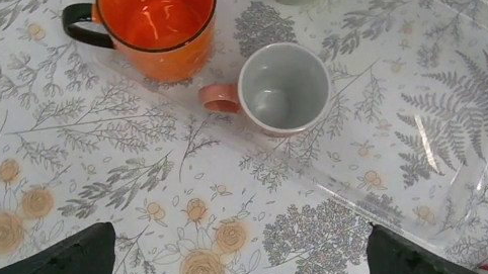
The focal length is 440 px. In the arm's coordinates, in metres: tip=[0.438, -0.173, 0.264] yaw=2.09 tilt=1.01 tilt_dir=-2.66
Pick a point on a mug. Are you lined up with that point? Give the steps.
Mug: at (154, 6)
Where the gripper would land, going straight down: (226, 235)
Offset right in the image ≈ -0.067 m
Offset up in the image ≈ 0.207 m
Image right, in the arm's axes = (cos(yaw), sin(yaw)) = (cos(2.09), sin(2.09)) = (-0.496, 0.868)
Image up, in the arm's axes = (-sin(yaw), cos(yaw)) = (-0.868, -0.496)
Move = offset right · image right + offset up · image up = -0.067 · (-0.496, 0.868) + 0.207 · (-0.868, -0.496) = (-0.146, -0.161) m
Goal = tip + move = (0.438, -0.173) + (-0.146, -0.161) = (0.292, -0.334) m
Distance to move = √((-0.146)² + (-0.161)²) = 0.217 m
Lined up (within 0.02 m)? 0.217 ≥ 0.02, so no
